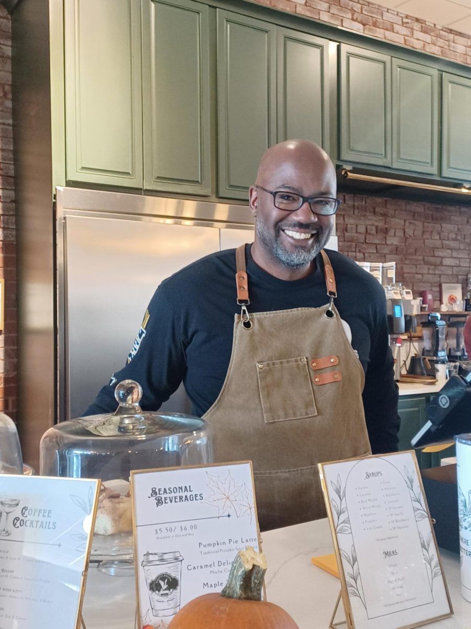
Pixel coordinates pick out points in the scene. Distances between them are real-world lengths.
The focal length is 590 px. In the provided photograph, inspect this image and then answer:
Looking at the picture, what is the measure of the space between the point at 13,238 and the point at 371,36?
7.79 feet

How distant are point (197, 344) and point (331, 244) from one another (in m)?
1.85

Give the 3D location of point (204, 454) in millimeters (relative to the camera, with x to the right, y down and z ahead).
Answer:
(-51, 235, 988)

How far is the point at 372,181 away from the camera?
11.8 feet

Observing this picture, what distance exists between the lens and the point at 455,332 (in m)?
4.40

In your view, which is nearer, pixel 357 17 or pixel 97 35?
pixel 97 35

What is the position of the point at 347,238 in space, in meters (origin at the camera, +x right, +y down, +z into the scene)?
(0.76, -0.52, 4.00)

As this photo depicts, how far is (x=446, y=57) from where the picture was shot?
4312 mm

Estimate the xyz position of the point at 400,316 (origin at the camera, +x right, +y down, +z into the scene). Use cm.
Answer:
(99, 1, 353)

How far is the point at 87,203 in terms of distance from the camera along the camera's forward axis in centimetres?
250

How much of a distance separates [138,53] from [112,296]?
1138mm

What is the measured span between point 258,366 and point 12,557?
2.90 feet

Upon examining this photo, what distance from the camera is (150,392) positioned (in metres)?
1.57

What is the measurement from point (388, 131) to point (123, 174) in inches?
70.4

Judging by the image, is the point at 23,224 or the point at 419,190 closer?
the point at 23,224

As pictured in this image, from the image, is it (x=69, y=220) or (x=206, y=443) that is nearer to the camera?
(x=206, y=443)

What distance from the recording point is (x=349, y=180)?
143 inches

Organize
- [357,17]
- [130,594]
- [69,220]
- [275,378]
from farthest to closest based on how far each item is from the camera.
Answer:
[357,17] → [69,220] → [275,378] → [130,594]

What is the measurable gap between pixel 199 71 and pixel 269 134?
489 mm

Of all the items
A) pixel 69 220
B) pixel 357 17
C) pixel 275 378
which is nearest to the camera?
pixel 275 378

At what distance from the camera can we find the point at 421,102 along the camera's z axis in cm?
376

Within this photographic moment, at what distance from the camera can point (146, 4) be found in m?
2.73

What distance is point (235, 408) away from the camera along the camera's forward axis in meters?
1.45
